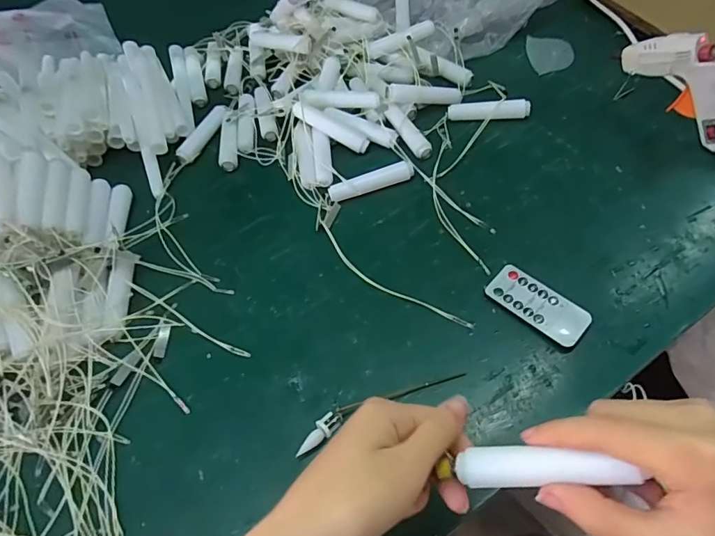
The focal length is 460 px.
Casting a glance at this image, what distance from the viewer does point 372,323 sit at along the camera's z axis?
396mm

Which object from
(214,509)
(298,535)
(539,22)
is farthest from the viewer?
(539,22)

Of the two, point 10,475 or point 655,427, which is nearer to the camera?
point 655,427

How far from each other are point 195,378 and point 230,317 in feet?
0.193

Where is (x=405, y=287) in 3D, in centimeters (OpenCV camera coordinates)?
(4.4, 1.7, 41.3)

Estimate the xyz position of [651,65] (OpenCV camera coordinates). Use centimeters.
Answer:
(30.4, -20.9, 45.0)

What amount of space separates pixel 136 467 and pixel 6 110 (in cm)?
42.8

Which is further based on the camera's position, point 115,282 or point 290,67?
point 290,67

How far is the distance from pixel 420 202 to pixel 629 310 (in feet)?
0.703

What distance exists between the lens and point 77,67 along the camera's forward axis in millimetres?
594

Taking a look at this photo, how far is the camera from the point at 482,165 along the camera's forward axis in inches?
18.83

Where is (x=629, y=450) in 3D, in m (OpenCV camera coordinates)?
(0.117, 0.079, 0.189)

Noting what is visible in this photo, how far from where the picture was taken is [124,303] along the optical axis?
17.38 inches

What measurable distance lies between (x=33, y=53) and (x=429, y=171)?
56.5 centimetres

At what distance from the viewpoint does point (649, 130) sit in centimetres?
47.3

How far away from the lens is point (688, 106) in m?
0.446

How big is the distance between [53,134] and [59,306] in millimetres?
221

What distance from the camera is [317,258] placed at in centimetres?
44.4

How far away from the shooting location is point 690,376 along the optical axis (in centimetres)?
58.9

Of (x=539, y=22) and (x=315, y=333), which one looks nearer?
(x=315, y=333)

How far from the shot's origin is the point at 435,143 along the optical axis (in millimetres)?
511

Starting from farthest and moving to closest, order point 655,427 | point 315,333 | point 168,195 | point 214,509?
point 168,195 → point 315,333 → point 214,509 → point 655,427

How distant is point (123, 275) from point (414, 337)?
279mm
